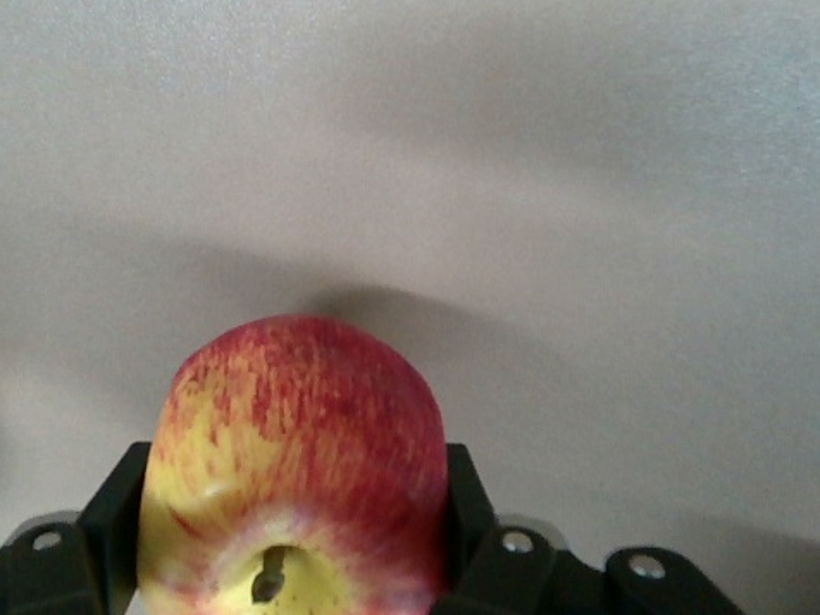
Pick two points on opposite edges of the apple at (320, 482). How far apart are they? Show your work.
Real size ≈ 5.7 cm
Endpoints: (145, 482), (447, 482)
Size in the image = 447 - 145 = 302 px
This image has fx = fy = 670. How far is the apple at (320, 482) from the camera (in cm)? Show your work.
Depth = focal length * real size / size in the image = 670 * 5.7 / 302 = 12.6 cm
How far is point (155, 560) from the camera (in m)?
0.121
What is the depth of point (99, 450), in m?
0.222
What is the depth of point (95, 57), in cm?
18.1
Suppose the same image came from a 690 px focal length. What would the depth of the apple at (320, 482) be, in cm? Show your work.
Depth = focal length * real size / size in the image = 690 * 5.7 / 302 = 13.0 cm
